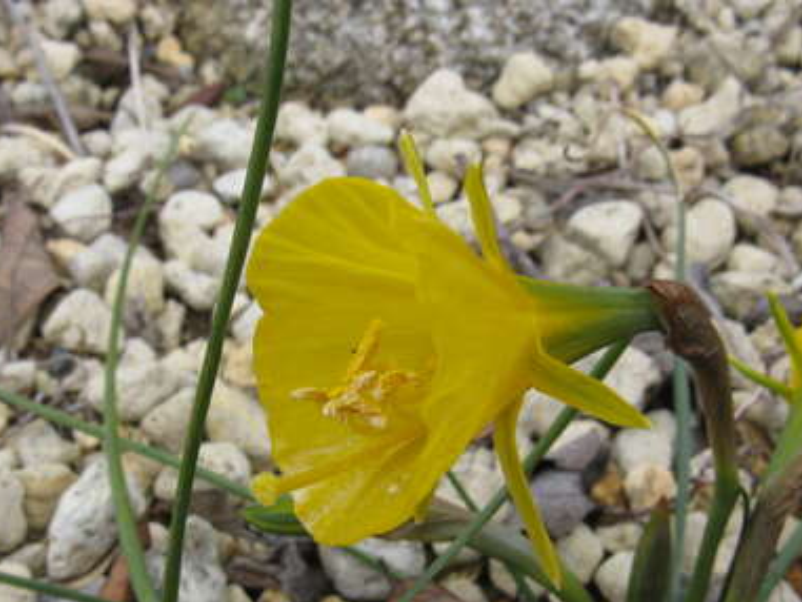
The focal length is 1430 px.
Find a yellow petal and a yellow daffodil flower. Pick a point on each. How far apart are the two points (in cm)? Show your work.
Yellow petal: at (582, 392), depth ≈ 12.3 cm
Yellow daffodil flower: at (405, 350), depth ≈ 13.3 cm
Offset in the image plane ≈ 1.6 cm
Depth offset = 13.3 - 12.3 = 1.0 cm
Distance = √(offset in the image plane² + depth offset²) = √(1.6² + 1.0²) = 1.9 cm
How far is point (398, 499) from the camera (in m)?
0.125
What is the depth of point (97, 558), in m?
0.192
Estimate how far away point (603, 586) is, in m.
0.191
